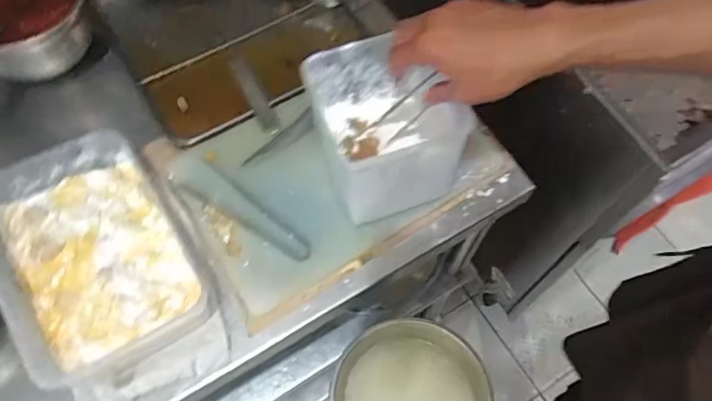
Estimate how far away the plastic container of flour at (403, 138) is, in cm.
57.9
